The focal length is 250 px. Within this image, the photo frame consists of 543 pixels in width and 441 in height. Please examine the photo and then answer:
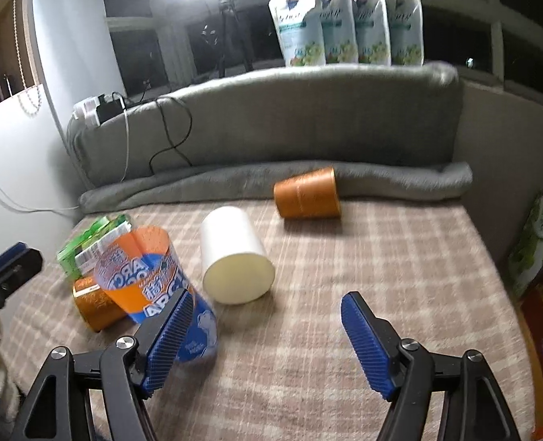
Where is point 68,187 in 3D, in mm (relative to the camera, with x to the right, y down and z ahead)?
(-547, -96, 502)

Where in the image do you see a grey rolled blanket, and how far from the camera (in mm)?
(384, 181), 335 mm

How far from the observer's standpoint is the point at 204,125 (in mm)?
398

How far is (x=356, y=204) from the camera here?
1.183 feet

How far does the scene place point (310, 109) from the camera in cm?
35.2

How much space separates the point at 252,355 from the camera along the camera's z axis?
20.4cm

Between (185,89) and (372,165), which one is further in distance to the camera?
(185,89)

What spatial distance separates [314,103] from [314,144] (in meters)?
0.068

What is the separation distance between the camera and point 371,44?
354mm

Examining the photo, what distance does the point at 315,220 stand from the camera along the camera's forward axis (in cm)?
34.8

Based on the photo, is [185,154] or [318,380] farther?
[185,154]

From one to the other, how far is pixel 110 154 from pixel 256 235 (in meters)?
0.444

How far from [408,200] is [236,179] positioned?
0.282 meters

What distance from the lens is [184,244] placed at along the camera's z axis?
356mm

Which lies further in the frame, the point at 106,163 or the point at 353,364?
the point at 106,163

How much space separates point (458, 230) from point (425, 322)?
161 millimetres

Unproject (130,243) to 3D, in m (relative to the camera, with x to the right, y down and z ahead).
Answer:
(-0.114, 0.018, 0.177)

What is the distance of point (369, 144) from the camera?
36.7 cm
